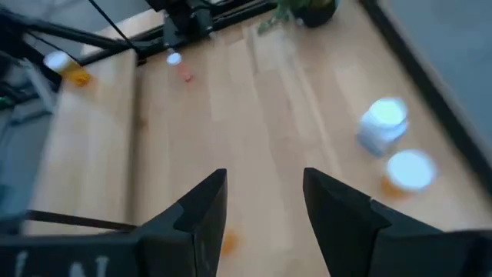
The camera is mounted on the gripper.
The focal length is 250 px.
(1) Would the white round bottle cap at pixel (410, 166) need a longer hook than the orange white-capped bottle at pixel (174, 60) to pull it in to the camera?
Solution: no
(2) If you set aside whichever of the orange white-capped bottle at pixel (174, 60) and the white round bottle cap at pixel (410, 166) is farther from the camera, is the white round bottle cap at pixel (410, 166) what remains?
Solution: yes
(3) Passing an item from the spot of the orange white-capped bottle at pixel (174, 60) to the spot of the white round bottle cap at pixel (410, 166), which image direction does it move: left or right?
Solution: right
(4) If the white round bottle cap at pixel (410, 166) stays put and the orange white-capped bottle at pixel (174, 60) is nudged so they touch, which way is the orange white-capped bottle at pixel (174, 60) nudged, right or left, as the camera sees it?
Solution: right
